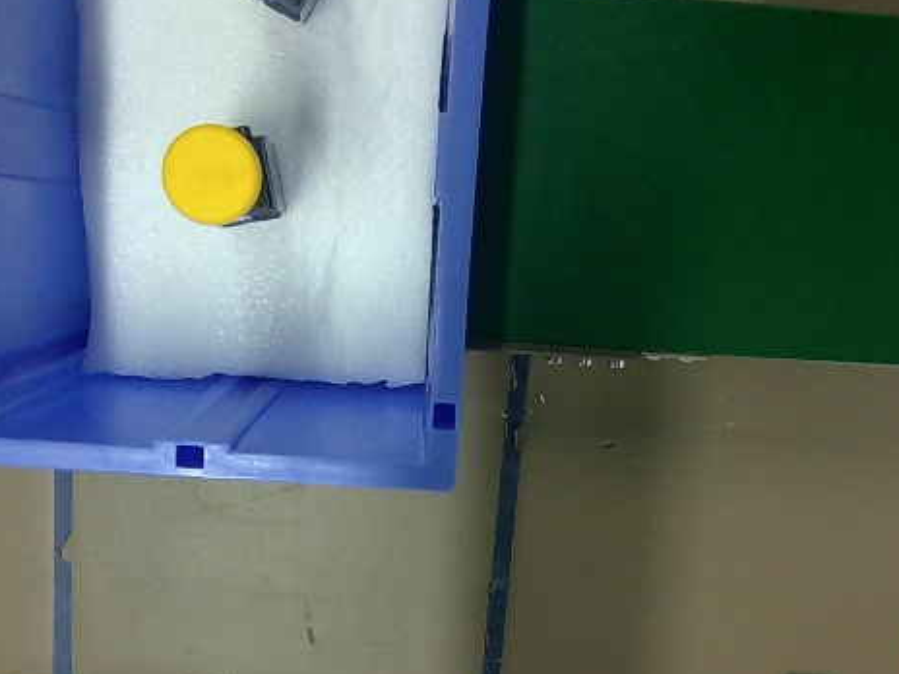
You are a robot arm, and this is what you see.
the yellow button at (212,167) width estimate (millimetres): 38
